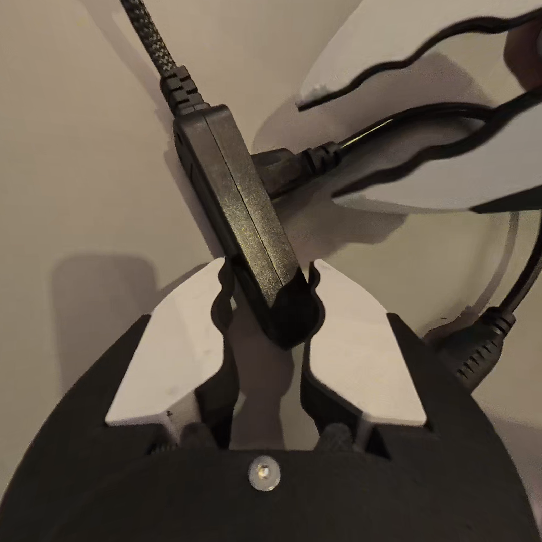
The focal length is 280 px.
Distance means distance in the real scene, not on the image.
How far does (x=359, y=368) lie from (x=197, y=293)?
6.2 cm

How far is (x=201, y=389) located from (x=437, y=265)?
7.42 inches

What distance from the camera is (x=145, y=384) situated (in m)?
0.069

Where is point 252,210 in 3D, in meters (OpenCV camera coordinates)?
(-0.008, -0.026, 0.124)

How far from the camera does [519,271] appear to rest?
21.3 cm

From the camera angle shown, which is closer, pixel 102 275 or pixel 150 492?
pixel 150 492

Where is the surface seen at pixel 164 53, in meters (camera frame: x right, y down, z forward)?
(-0.046, -0.094, 0.124)

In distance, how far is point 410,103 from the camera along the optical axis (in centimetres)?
18.7

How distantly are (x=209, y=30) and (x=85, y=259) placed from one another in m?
0.140

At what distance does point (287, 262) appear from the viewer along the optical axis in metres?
0.128

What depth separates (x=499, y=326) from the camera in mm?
179

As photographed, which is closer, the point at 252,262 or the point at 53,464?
the point at 53,464

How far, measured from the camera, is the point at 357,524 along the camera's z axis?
42 millimetres

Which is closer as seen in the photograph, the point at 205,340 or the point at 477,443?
the point at 477,443

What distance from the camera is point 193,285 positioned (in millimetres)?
107

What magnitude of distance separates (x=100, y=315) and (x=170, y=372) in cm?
9.6

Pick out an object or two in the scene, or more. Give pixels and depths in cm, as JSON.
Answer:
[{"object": "beige table", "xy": [33, 165], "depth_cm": 13.6}, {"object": "strip", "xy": [246, 233], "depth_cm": 12.3}]

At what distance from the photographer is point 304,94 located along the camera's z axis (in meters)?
0.115
